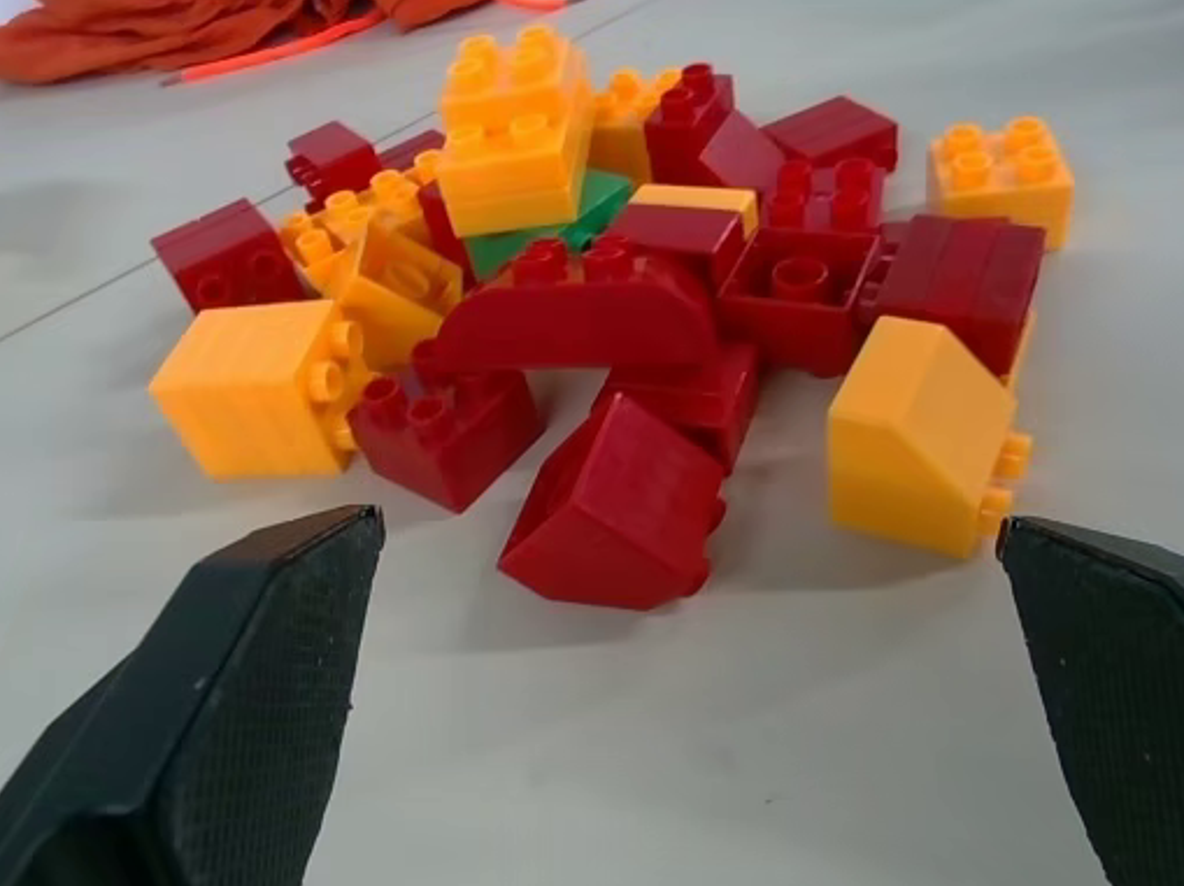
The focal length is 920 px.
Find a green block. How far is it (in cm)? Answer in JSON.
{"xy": [484, 252], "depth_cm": 23.8}
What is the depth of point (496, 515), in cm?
19.8
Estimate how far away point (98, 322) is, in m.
0.307
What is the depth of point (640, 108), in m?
0.253
